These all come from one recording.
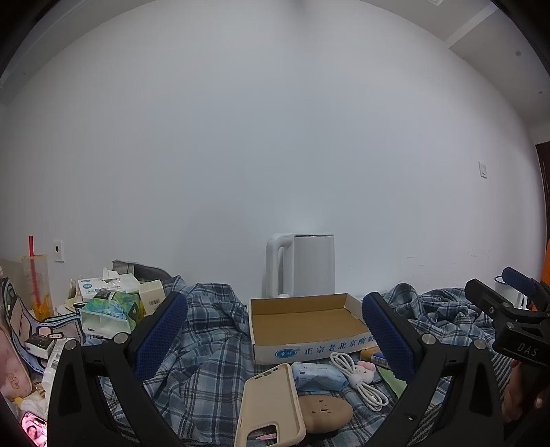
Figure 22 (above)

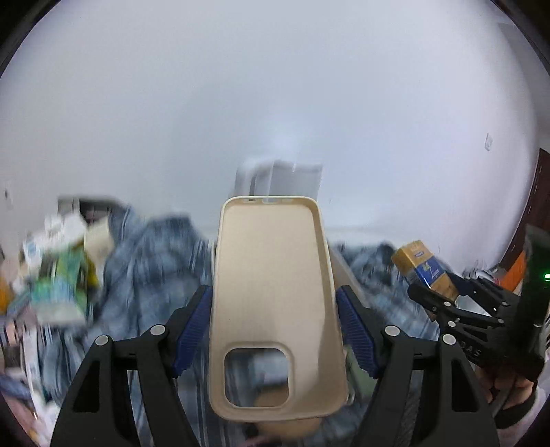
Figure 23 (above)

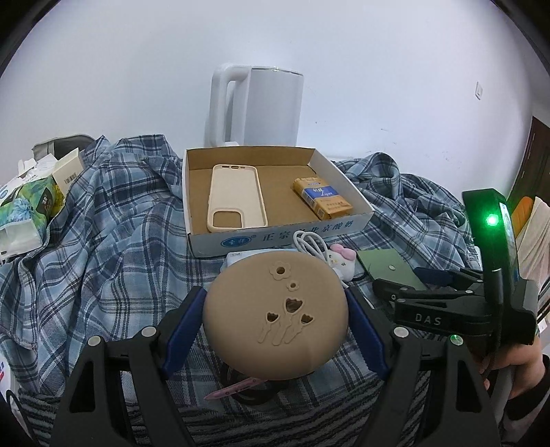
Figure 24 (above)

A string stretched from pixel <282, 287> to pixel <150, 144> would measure 0.36 m.
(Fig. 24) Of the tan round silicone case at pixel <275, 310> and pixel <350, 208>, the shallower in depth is the tan round silicone case at pixel <275, 310>.
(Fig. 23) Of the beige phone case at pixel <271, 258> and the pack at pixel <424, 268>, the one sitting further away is the pack.
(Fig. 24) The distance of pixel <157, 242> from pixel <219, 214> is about 0.09 m.
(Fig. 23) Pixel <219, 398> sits 0.07 m from the camera.
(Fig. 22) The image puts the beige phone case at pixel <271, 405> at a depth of 0.17 m.
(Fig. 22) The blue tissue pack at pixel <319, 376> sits 0.22 m from the camera.
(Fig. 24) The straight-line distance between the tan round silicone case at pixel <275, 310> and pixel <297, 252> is 0.04 m.
